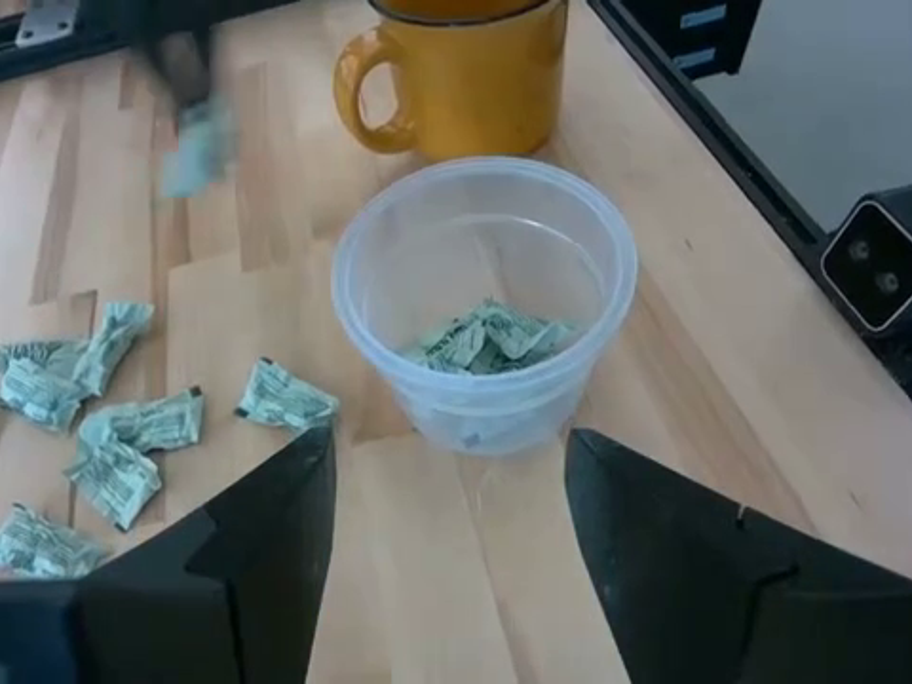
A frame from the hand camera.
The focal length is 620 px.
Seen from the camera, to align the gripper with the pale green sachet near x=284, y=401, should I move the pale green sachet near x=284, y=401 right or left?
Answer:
right
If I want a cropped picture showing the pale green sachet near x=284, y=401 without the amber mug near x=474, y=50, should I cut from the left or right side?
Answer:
right
